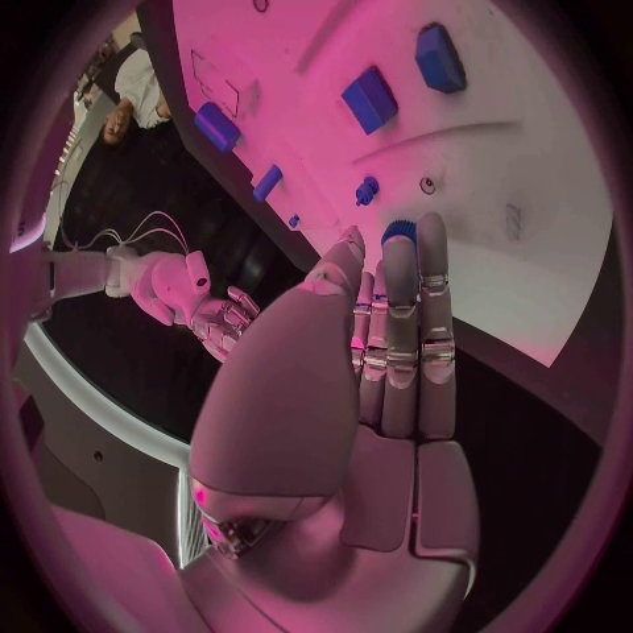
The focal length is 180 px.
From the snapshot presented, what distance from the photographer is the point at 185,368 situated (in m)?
1.33

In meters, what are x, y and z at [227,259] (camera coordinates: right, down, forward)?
(-0.745, -0.376, 1.327)

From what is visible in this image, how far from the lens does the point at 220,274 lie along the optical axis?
133.7 cm

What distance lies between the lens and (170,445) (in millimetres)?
1263

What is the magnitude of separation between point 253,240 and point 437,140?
1.38 metres

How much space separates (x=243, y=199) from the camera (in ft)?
1.66

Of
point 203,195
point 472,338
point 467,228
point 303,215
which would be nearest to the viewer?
point 467,228

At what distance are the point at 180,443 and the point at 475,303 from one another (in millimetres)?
2266

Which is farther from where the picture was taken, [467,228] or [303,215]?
[303,215]

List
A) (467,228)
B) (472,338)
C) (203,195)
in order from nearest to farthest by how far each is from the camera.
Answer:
(467,228), (472,338), (203,195)

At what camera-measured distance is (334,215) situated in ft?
0.64

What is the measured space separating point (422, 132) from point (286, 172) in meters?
0.16

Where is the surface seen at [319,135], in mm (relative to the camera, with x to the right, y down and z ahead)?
(1, -117, 116)

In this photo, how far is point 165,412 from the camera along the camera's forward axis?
47.02 inches

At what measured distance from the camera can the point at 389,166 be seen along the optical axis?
0.327ft

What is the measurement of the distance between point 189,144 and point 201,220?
0.82m

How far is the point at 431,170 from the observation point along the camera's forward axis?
0.259 ft

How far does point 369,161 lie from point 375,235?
0.07 metres

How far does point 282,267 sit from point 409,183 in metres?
1.37

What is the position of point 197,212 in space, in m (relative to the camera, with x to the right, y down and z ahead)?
(-0.836, -0.572, 0.989)

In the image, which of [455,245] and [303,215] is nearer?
[455,245]

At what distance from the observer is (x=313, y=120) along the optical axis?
0.349ft

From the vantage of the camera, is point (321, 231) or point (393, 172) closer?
point (393, 172)
